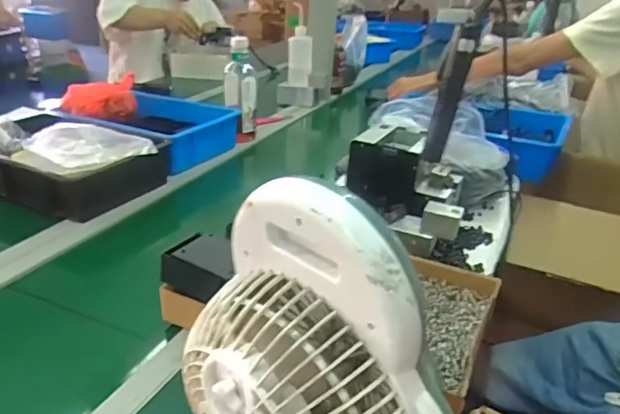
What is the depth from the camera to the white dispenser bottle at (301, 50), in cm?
164.7
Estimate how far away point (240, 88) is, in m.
1.261
